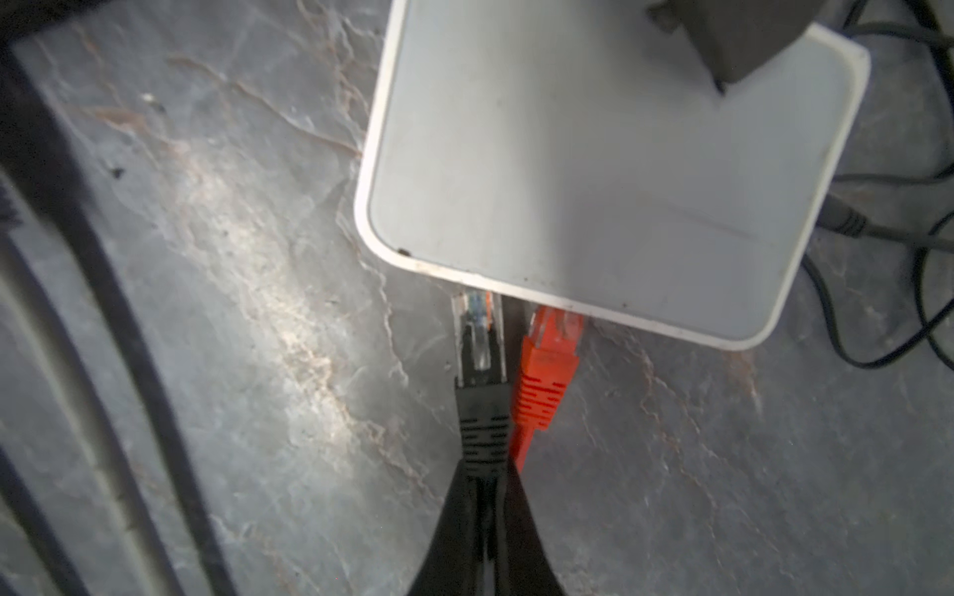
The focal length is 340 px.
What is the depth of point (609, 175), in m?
0.076
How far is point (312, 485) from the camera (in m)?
0.097
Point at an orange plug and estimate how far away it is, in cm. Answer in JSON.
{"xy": [547, 361], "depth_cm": 8.9}
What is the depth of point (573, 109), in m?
0.072
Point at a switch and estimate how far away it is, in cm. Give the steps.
Location: (595, 180)
Endpoints: (371, 110), (825, 197)
Span in pixels = √((825 − 371)² + (197 − 110)²) = 462 px
Actual span ≈ 11.2 cm
Distance from the camera = focal length × actual span ÷ span in pixels = 340 × 11.2 ÷ 462 = 8.2 cm
